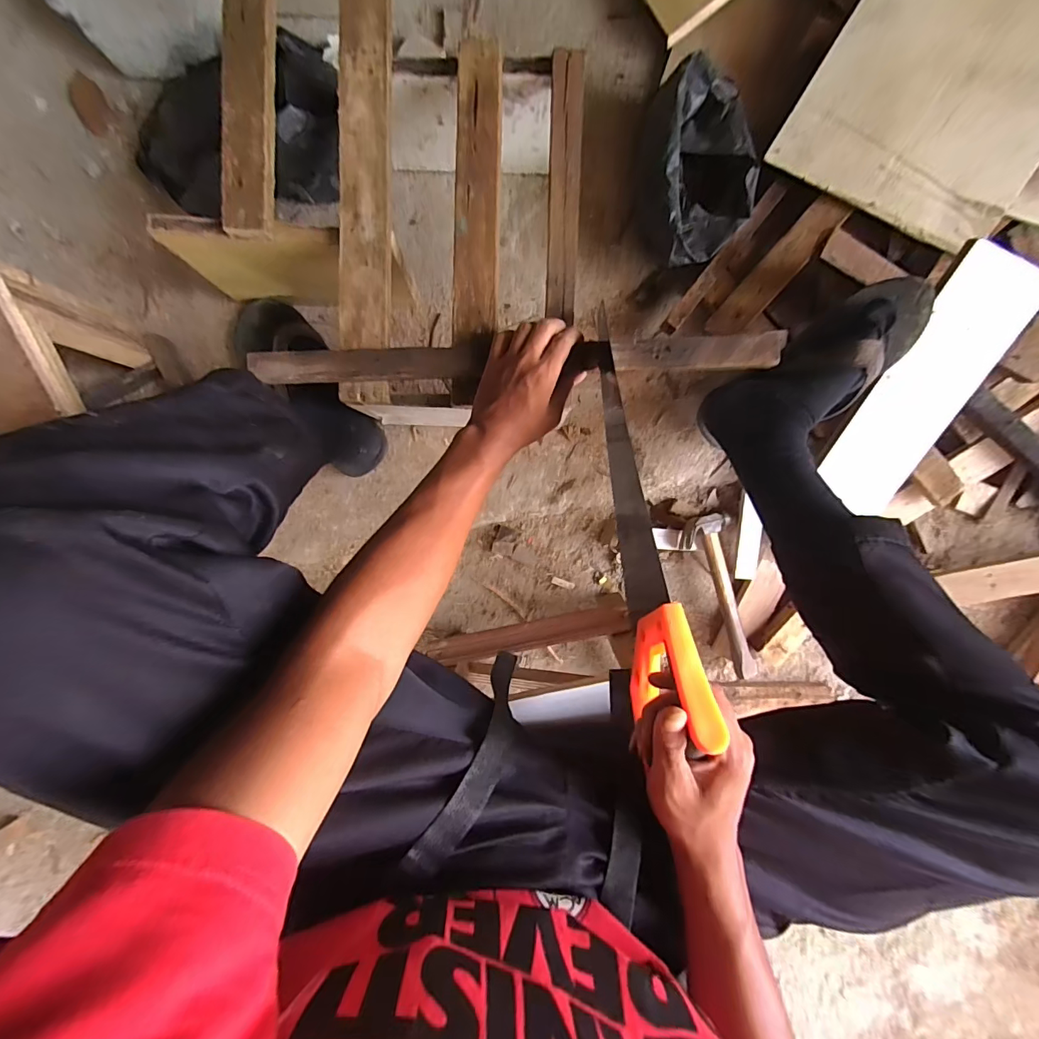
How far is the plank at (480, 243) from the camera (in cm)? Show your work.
Endpoints: (475, 37), (468, 405)
Actual size ≈ 38.8 cm
Size in pixels = sqrt((475 - 468)^2 + (405 - 37)^2) = 368 px
Focal length ≈ 460 px
Depth = focal length * actual size / size in pixels = 460 * 38.8 / 368 = 48.5 cm
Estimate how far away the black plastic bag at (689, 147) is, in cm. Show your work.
Endpoints: (701, 51), (690, 265)
Actual size ≈ 27.0 cm
Size in pixels = sqrt((701 - 690)^2 + (265 - 51)^2) = 214 px
Depth = focal length * actual size / size in pixels = 460 * 27.0 / 214 = 58.0 cm
